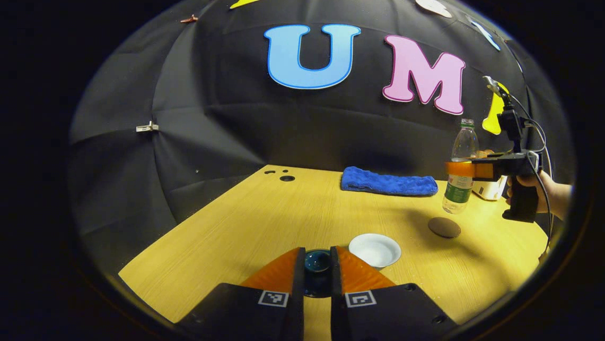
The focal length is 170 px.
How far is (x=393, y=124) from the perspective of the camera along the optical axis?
0.510 metres

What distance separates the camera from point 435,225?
28.9cm

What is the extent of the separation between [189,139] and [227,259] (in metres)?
0.562

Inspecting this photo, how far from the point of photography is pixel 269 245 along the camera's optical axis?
0.275m

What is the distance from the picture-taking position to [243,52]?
46.4cm

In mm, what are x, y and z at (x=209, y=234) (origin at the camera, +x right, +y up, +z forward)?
(-187, -142, 280)

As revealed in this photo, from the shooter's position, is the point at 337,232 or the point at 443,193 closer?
the point at 337,232

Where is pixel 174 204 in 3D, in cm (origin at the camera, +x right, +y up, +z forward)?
(-52.8, -15.4, 53.9)

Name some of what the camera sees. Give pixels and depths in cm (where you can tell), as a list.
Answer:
- creased black cloth wall (229, 121): 61.3 cm
- small metal clip (146, 128)

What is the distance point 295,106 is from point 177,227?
0.539 m

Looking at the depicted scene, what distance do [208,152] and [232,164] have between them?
0.122 meters

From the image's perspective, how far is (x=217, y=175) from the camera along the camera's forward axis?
2.207ft

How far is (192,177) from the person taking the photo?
1.993 feet

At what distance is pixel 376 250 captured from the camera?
214 millimetres

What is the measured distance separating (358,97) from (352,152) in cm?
22.3

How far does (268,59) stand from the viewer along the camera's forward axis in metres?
0.466

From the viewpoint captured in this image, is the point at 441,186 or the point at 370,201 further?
the point at 441,186

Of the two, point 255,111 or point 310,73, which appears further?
point 255,111
